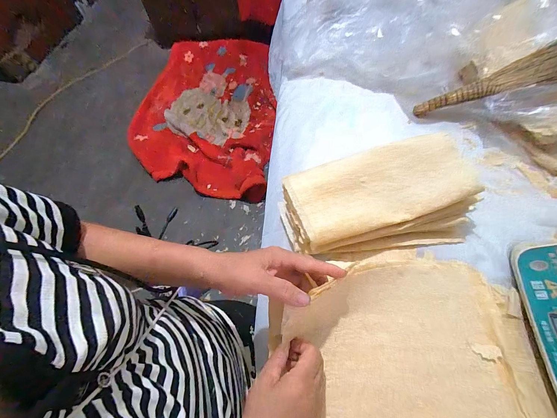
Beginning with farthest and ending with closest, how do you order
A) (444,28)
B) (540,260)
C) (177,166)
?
(177,166) > (444,28) > (540,260)

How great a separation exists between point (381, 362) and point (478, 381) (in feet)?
0.376

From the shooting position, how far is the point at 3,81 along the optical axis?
5.125 ft

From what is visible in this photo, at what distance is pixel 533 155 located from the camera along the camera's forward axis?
499 mm

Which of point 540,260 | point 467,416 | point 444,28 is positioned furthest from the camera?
point 444,28

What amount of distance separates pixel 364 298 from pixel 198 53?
6.411 ft

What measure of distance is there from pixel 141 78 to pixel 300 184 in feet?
6.219

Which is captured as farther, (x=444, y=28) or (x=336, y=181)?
(x=444, y=28)

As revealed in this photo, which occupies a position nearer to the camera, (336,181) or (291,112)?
(336,181)

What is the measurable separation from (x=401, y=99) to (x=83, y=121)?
5.747 feet

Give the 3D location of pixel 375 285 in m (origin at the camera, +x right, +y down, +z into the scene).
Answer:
(0.137, 0.108, 0.358)

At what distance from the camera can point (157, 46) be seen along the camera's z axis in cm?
190.2

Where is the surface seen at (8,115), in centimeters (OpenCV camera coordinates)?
(-158.0, -54.6, 148.5)

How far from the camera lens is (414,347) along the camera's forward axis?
33.2cm

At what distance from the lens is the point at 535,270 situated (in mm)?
379

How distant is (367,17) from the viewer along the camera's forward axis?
61.1 cm

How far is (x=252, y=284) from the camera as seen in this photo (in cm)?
26.5

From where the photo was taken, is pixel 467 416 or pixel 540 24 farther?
pixel 540 24

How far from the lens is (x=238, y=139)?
131.2cm

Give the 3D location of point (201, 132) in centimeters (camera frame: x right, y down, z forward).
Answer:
(-42.5, -42.3, 140.5)

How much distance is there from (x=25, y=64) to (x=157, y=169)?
1.232 metres

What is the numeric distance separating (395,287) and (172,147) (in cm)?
134.1

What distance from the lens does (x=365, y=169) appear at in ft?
1.396
